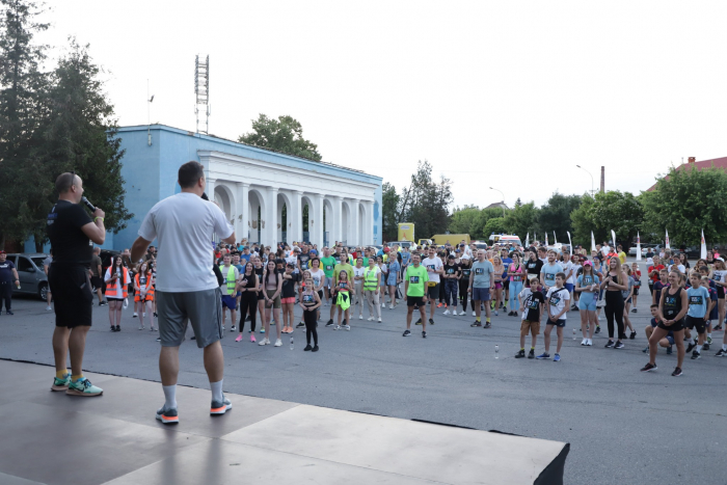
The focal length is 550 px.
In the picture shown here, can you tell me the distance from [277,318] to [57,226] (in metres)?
7.17

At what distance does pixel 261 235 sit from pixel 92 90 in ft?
54.0

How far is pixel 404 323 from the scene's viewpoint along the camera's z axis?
14.4m

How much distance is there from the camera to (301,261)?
17703 mm

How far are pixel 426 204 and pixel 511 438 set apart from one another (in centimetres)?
7469

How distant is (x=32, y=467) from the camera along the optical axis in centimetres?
317

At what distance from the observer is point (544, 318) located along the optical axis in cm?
1568

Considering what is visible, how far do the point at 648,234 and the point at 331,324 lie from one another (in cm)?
4786

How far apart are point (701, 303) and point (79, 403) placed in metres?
10.2

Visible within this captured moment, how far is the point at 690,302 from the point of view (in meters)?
10.2

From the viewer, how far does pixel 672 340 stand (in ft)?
35.0

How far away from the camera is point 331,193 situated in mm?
43688

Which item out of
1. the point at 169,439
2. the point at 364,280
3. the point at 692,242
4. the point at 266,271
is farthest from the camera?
the point at 692,242

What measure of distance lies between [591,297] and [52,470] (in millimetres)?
10476

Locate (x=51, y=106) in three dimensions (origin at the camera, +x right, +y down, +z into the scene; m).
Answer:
(-11.95, -5.21, 21.11)

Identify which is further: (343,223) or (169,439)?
(343,223)

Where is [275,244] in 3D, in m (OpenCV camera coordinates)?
(-5.75, 0.14, 36.09)

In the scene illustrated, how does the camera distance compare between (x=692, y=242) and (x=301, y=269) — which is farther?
(x=692, y=242)

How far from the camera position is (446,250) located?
19.0m

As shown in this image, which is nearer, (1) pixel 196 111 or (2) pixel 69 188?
(2) pixel 69 188

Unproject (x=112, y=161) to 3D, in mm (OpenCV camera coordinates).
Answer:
(-11428, -3691, 25109)

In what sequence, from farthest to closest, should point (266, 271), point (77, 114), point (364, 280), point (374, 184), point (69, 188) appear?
point (374, 184) → point (77, 114) → point (364, 280) → point (266, 271) → point (69, 188)

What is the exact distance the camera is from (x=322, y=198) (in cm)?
4234
